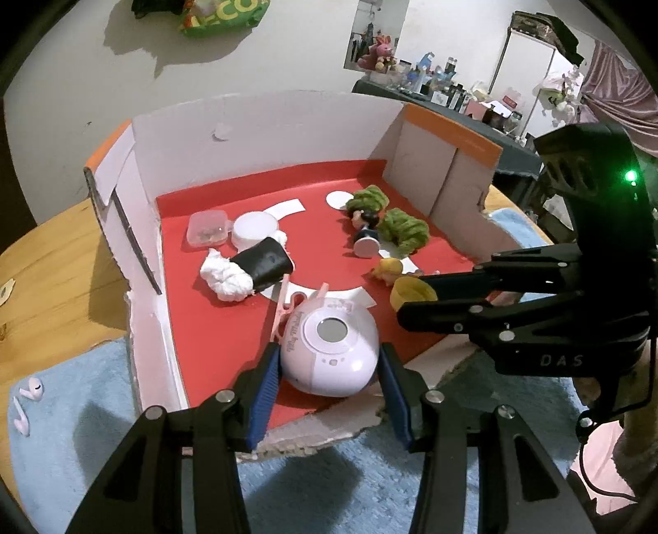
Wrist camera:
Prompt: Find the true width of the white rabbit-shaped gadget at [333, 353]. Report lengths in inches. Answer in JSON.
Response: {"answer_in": 1.7}

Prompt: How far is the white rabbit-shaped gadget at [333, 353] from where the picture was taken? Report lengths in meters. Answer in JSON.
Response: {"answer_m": 0.102}

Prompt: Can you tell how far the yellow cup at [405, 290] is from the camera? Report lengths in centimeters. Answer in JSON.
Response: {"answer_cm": 15.7}

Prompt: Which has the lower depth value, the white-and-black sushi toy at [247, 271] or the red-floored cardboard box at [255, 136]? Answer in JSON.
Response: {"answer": "white-and-black sushi toy"}

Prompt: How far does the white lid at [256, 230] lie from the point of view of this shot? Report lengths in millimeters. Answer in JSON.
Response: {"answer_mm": 188}

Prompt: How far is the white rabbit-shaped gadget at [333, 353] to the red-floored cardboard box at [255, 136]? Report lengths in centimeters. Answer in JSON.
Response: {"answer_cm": 19.7}

